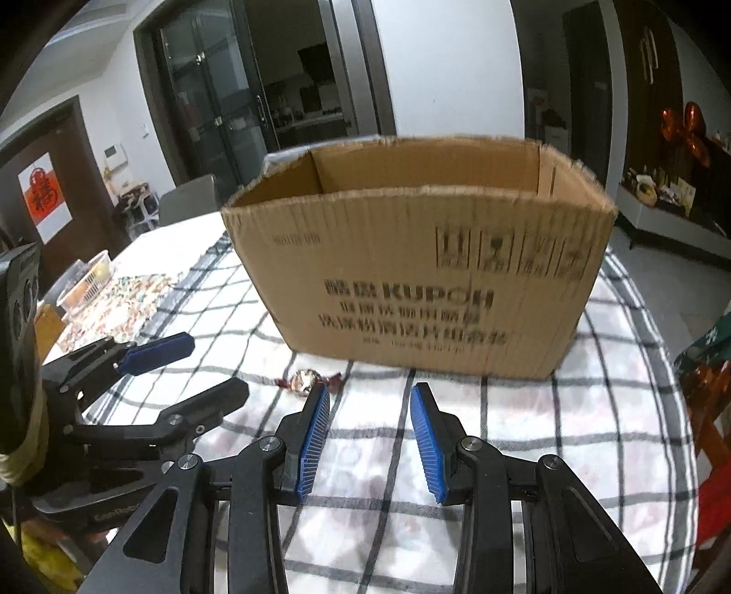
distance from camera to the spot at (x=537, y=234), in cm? Roughly 11.1 centimeters
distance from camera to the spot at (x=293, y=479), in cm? Roughly 6.9 centimeters
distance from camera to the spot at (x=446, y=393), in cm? Roughly 20.7 centimeters
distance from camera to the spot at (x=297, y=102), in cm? Roughly 285.9 centimeters
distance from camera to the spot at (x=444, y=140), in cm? Roughly 20.9 centimeters
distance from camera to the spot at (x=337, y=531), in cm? Roughly 14.4 centimeters
